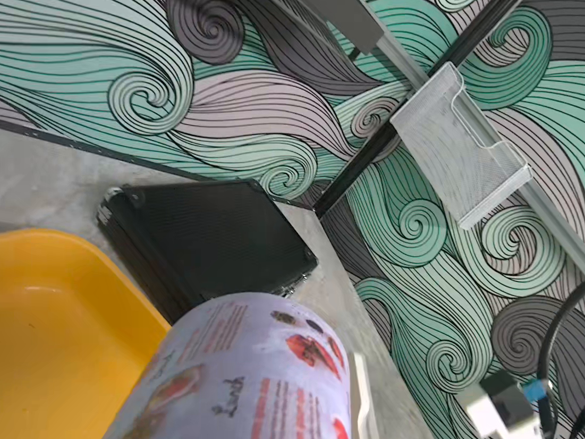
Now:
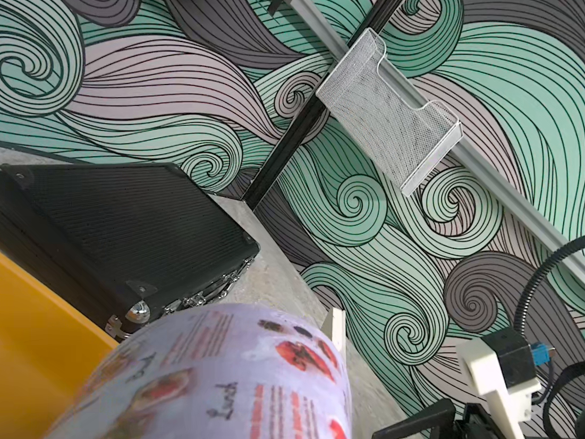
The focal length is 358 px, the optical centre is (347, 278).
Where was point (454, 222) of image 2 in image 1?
[512, 261]
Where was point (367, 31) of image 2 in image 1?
[447, 64]
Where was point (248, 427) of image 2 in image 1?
moved
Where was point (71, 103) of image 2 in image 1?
[180, 125]
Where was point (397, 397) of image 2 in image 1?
[432, 423]
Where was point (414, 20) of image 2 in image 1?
[499, 53]
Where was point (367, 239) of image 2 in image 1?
[422, 263]
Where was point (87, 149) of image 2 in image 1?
[188, 161]
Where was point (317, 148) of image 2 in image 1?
[386, 168]
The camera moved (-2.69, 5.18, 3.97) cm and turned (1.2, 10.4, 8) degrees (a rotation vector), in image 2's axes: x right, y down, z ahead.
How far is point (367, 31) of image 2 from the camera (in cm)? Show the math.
Same point in image 1: (447, 64)
Lens distortion: small, but non-square pixels can throw off triangulation
Depth ~ 67.7 cm
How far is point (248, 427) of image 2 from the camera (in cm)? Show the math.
Same point in image 1: it moved, so can't triangulate
Depth ~ 7.7 cm
